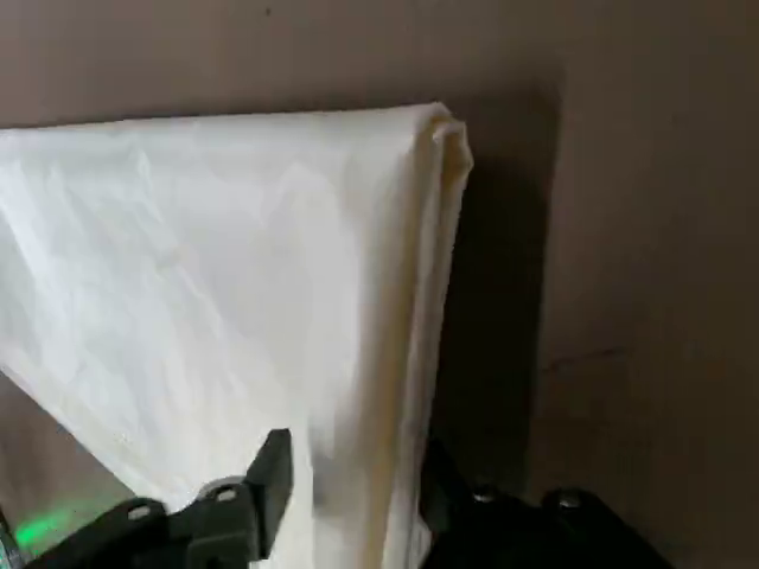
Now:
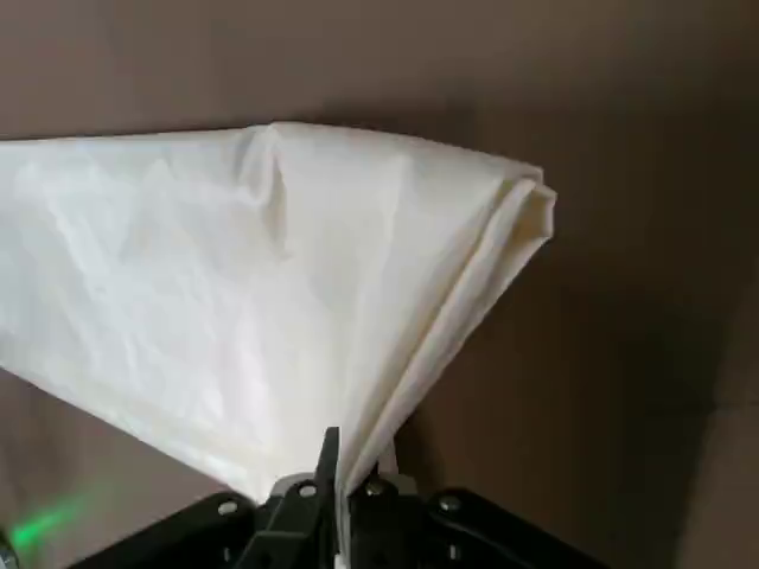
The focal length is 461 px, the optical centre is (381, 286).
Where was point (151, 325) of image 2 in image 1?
[68, 300]
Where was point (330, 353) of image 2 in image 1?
[183, 315]
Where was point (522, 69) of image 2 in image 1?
out of view
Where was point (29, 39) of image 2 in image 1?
out of view
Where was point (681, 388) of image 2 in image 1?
[511, 337]
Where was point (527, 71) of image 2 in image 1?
out of view
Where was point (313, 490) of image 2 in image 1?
on the gripper
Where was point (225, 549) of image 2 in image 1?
on the gripper
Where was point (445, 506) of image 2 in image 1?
on the gripper
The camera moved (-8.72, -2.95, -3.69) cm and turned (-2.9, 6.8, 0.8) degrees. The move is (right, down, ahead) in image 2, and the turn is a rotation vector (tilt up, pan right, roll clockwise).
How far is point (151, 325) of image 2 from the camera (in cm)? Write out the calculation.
In image 1: (68, 300)
Lens distortion: small
With the camera's turn undone = (68, 300) rotated by (2.9, -6.8, -0.8) degrees = (-19, 282)
Shift in x = -19 - 151 = -170 px
Pixels from centre = -19 - 381 = -400 px
Depth = (focal length · move right - pixels from centre · move ahead) / shift = (461 · (-8.72) - (-400) · (-3.69)) / (-170) = (-4019.92 - 1476) / (-170) = -5495.92 / (-170) = 32.3 cm
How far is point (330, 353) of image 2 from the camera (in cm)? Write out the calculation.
In image 1: (183, 315)
Lens distortion: small
With the camera's turn undone = (183, 315) rotated by (2.9, -6.8, -0.8) degrees = (115, 296)
Shift in x = 115 - 330 = -215 px
Pixels from centre = 115 - 381 = -266 px
Depth = (focal length · move right - pixels from centre · move ahead) / shift = (461 · (-8.72) - (-266) · (-3.69)) / (-215) = (-4019.92 - 981.54) / (-215) = -5001.46 / (-215) = 23.3 cm
